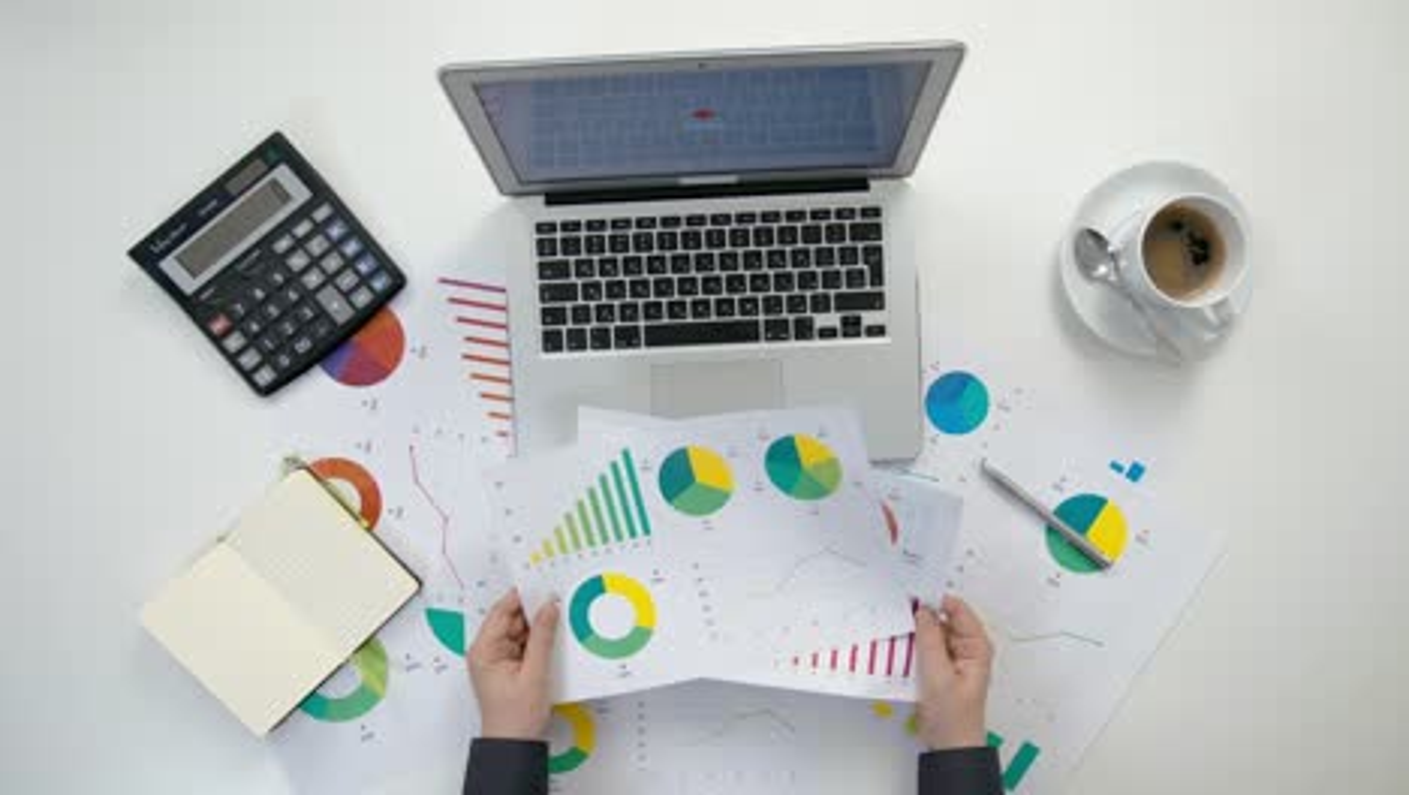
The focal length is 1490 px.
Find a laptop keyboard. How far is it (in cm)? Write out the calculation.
Position in the image: (712, 278)
Edges: (540, 287), (883, 272)
Apparent span = sqrt((883 - 540)**2 + (287 - 272)**2) = 343 px
Actual span ~ 26.4 cm
Distance from the camera = focal length * actual span / apparent span = 1490 * 26.4 / 343 = 114.7 cm
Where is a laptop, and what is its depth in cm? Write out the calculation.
Position in the image: (712, 230)
Edges: (525, 218), (910, 248)
Apparent span = sqrt((910 - 525)**2 + (248 - 218)**2) = 386 px
Actual span ~ 29.7 cm
Distance from the camera = focal length * actual span / apparent span = 1490 * 29.7 / 386 = 114.6 cm
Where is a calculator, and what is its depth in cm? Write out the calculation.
Position in the image: (269, 266)
Edges: (182, 209), (362, 323)
Apparent span = sqrt((362 - 182)**2 + (323 - 209)**2) = 213 px
Actual span ~ 16.9 cm
Distance from the camera = focal length * actual span / apparent span = 1490 * 16.9 / 213 = 118.2 cm
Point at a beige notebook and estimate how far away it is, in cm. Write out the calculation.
Position in the image: (278, 600)
Edges: (194, 673), (365, 531)
Apparent span = sqrt((365 - 194)**2 + (673 - 531)**2) = 222 px
Actual span ~ 17.4 cm
Distance from the camera = focal length * actual span / apparent span = 1490 * 17.4 / 222 = 116.8 cm
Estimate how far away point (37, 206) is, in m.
1.19
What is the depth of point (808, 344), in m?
1.14
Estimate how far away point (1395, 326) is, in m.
1.17
